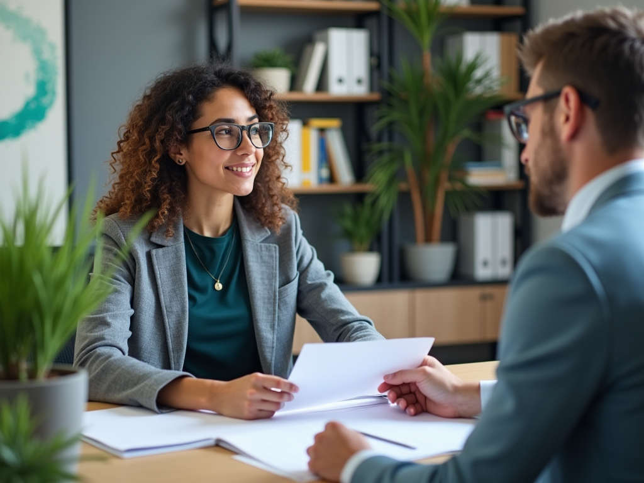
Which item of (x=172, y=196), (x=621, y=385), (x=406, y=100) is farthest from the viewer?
(x=406, y=100)

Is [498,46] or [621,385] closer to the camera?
[621,385]

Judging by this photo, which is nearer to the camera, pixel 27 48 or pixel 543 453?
pixel 543 453

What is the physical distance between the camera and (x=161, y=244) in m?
1.91

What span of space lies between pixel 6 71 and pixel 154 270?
195 centimetres

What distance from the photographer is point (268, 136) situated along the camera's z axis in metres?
2.13

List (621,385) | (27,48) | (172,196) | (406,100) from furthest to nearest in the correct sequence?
(406,100)
(27,48)
(172,196)
(621,385)

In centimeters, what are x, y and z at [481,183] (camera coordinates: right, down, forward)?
(80, -29, 415)

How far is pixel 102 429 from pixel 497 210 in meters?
3.47

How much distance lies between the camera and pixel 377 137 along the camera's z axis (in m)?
4.05

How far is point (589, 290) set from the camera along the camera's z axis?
2.97 feet

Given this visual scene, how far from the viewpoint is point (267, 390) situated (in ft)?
4.66

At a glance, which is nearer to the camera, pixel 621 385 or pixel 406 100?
pixel 621 385

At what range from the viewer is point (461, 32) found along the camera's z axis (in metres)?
4.33

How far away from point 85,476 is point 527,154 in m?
0.78

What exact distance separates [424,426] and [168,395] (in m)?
0.47

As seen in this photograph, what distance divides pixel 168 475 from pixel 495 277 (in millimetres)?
3251

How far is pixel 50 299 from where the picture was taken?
93 cm

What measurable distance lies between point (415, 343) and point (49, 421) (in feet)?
2.28

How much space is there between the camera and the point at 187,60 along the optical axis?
12.6 ft

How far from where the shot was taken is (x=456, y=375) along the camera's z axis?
1725mm

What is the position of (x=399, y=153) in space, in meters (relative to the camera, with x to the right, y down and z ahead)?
(0.37, -0.42, 3.95)

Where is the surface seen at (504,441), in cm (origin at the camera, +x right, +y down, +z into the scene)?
(21, 23, 93)
